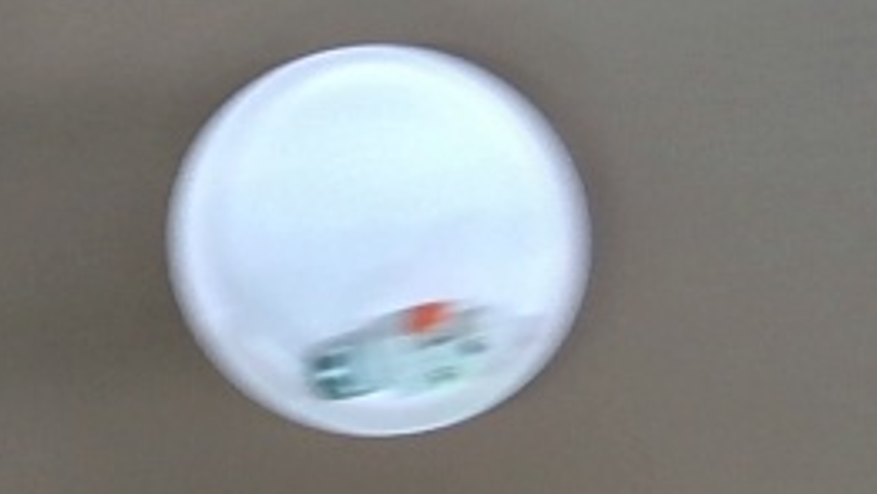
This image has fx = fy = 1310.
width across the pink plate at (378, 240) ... 7.6 inches
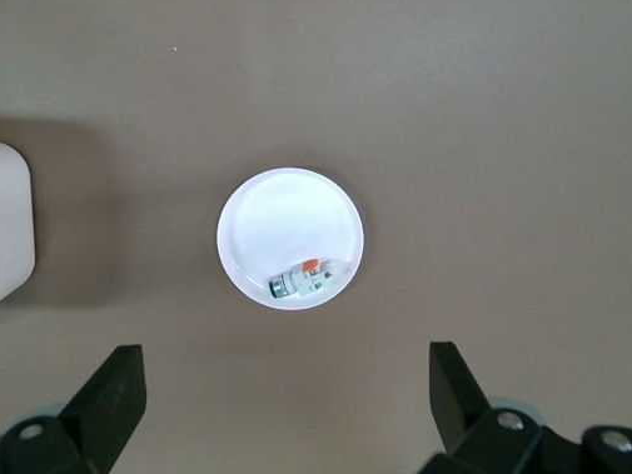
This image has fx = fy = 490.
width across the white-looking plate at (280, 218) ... 7.3 inches
